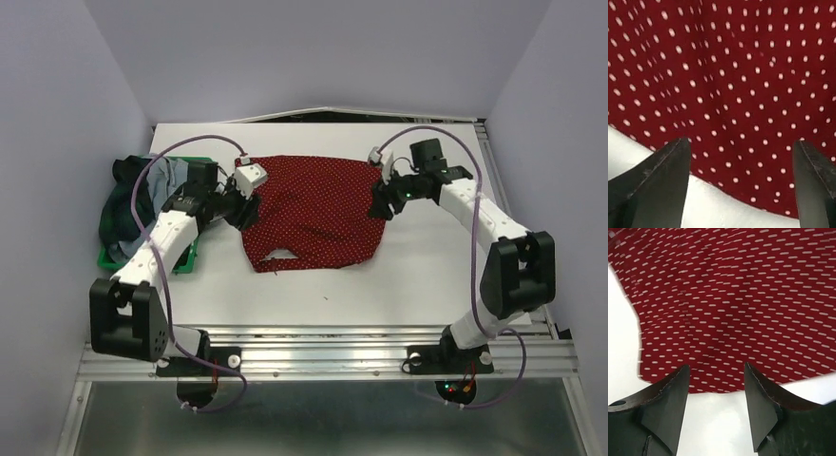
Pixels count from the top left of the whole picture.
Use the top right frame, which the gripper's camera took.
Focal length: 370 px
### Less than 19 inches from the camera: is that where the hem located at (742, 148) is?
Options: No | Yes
Yes

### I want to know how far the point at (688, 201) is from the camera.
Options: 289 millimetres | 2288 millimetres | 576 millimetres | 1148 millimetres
289 millimetres

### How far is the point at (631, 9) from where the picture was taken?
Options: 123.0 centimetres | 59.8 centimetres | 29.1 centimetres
29.1 centimetres

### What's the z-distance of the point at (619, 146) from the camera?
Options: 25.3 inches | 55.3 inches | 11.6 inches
11.6 inches

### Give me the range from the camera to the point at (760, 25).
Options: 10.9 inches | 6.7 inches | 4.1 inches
10.9 inches

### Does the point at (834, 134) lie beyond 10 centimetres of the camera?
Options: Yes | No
Yes

